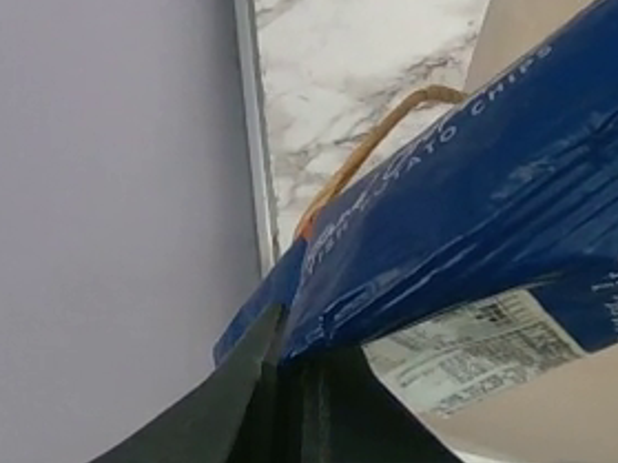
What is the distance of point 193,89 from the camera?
54.2 centimetres

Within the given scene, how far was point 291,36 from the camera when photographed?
53.7cm

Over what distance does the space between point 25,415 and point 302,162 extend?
221 millimetres

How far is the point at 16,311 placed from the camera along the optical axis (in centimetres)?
40.9

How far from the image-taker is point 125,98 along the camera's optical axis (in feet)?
1.593

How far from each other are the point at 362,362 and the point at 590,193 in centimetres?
3.5

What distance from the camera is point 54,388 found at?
427 mm

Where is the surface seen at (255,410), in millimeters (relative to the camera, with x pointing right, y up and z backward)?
(-6, -19, -94)

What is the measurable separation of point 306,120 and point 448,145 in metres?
0.420

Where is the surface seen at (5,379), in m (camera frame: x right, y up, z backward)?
(-0.138, -0.067, -0.402)

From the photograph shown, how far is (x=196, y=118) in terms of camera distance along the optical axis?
1.778 feet

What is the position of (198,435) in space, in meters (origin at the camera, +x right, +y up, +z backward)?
(-0.011, -0.020, -0.087)

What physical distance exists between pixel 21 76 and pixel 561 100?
1.192 ft

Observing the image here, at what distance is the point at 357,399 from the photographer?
0.097m

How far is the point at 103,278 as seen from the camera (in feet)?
1.509

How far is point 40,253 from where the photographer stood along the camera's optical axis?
425mm
